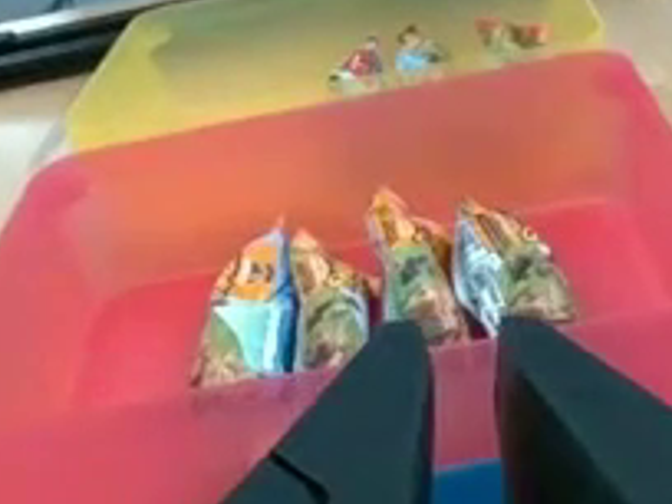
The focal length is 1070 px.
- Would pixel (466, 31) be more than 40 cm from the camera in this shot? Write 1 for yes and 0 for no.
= 1
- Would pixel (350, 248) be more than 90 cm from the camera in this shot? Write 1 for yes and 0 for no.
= 0
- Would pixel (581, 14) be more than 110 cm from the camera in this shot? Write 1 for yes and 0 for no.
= 0
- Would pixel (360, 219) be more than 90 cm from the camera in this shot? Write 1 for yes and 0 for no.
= 0
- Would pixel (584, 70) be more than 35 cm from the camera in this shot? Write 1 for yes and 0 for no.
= 1
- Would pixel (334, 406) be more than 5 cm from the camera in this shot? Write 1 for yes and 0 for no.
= 1
